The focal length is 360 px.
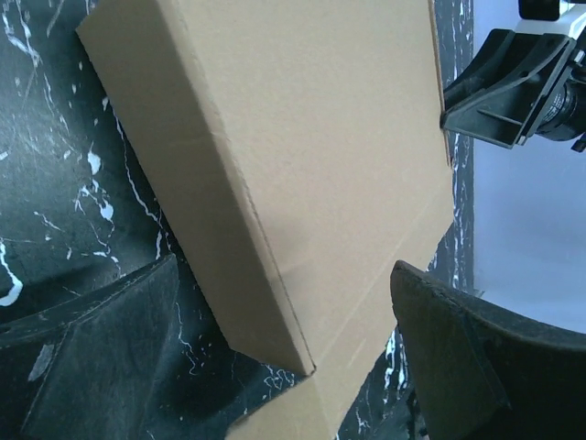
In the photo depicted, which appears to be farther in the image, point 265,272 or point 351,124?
point 351,124

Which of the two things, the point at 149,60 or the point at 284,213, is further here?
the point at 284,213

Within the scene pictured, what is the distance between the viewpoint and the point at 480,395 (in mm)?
79

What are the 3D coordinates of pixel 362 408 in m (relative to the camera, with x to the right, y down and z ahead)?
(0.077, 0.188, 0.361)

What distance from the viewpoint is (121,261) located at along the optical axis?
167mm

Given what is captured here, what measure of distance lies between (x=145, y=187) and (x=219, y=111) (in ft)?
0.23

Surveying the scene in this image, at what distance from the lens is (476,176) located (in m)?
0.69

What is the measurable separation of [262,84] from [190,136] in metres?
0.04

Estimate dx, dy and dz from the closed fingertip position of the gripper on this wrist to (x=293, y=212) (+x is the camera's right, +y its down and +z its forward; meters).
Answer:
(0.005, -0.023, 0.009)

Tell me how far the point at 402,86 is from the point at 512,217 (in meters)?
0.56

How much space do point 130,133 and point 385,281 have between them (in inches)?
6.72

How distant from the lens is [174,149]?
14.4cm

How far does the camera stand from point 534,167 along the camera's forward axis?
2.107ft

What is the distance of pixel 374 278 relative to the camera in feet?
0.72

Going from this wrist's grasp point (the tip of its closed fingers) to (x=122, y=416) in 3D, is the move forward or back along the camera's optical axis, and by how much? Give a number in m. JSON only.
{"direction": "back", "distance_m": 0.049}

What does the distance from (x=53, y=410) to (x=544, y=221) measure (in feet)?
2.55

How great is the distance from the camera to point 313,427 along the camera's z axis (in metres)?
0.17

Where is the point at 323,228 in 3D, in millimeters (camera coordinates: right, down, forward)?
(18, 3, 176)

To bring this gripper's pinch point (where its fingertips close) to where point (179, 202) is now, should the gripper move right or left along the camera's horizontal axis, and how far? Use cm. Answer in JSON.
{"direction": "left", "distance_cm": 4.6}

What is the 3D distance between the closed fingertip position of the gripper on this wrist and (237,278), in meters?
0.03

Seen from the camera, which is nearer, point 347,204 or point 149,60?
point 149,60

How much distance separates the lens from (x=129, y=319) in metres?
0.10

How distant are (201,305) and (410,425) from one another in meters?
0.40

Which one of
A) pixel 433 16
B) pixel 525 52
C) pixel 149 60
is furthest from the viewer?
pixel 525 52

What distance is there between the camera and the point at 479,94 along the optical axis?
314mm

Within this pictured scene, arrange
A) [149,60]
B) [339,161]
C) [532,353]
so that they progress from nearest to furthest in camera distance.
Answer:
[532,353] < [149,60] < [339,161]

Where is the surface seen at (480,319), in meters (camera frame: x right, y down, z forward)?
(0.045, 0.023, 0.083)
